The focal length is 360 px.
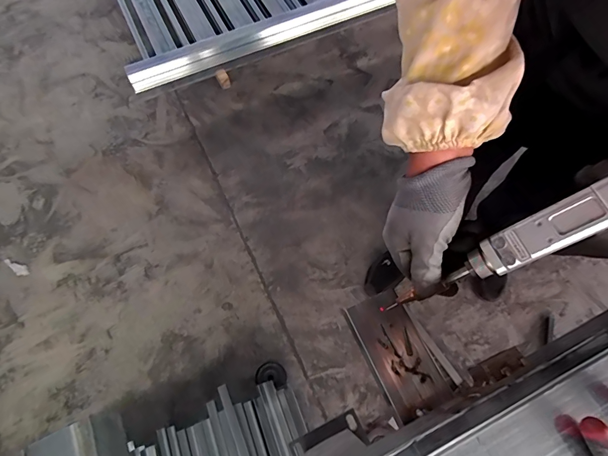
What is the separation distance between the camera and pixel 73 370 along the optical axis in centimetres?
104.6

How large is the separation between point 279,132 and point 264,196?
278 millimetres

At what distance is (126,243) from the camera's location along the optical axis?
1.19m

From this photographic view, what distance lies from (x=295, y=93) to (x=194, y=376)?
1.08m

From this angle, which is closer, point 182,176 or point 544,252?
point 544,252

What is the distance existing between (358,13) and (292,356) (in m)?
1.35

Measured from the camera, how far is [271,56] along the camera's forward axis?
143.6 centimetres

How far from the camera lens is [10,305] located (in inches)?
44.02

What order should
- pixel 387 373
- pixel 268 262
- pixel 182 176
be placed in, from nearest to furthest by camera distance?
pixel 387 373, pixel 268 262, pixel 182 176

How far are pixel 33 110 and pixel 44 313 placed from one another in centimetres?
83.6

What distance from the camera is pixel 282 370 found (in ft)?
3.30

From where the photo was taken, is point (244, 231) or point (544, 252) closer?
point (544, 252)

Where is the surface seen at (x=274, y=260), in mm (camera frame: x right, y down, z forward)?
(-96, 105, 1159)

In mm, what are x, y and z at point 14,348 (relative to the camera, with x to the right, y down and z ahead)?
(-853, 356, 1069)

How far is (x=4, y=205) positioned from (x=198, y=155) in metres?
0.68

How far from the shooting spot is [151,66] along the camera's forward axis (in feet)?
4.29

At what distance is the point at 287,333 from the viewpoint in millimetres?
1056

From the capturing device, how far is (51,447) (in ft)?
0.77

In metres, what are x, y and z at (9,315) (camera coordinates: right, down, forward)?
(-0.898, 0.268, 1.108)

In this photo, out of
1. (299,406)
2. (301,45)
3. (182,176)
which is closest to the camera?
(299,406)

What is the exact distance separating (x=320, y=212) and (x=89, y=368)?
32.71 inches

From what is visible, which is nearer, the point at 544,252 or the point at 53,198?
the point at 544,252

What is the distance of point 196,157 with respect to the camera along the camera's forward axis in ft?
4.33
